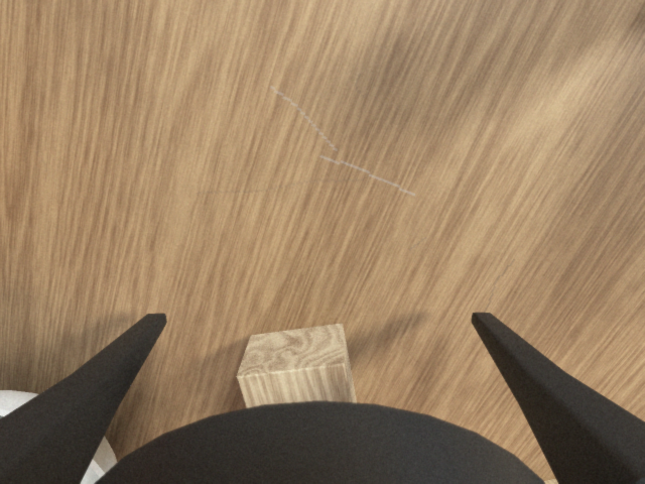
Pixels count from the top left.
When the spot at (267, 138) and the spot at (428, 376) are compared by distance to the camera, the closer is the spot at (267, 138).
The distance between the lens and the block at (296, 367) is 117 millimeters.
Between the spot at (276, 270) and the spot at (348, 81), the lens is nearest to the spot at (348, 81).
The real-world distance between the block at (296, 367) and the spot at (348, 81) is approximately 88 millimeters.
